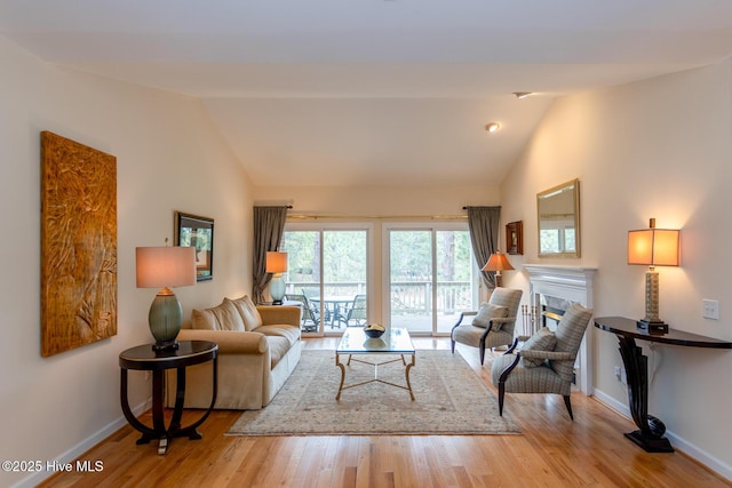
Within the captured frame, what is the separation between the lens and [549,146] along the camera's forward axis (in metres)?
4.61

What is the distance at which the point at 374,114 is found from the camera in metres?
4.71

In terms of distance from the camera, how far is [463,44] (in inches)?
88.6

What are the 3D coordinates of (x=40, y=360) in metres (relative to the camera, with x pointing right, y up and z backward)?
(-2.03, -0.73, -2.38)

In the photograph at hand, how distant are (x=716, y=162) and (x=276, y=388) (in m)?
3.95

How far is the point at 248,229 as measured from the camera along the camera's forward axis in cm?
615

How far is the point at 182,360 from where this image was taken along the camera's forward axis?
2701 millimetres

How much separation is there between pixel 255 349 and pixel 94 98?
2328 mm

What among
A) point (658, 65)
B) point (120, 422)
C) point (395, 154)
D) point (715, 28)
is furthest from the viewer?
point (395, 154)

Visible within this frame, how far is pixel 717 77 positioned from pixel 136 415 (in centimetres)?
503

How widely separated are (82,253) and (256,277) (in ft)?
11.9

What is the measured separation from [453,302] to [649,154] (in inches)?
152

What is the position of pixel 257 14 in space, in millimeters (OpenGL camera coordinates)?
(-562, 1195, -1984)

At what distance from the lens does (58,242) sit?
2.49 m

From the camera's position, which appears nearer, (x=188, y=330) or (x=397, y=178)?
(x=188, y=330)

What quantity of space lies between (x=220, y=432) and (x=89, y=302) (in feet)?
4.56

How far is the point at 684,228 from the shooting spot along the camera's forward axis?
2.76m

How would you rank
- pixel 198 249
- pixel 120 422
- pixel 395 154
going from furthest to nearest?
pixel 395 154
pixel 198 249
pixel 120 422

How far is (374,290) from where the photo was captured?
6.38m

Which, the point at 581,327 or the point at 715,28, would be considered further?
the point at 581,327

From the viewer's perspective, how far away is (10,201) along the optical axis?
7.20 ft

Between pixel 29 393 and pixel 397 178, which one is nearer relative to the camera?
pixel 29 393

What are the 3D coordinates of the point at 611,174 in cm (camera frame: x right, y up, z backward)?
(224, 64, -349)
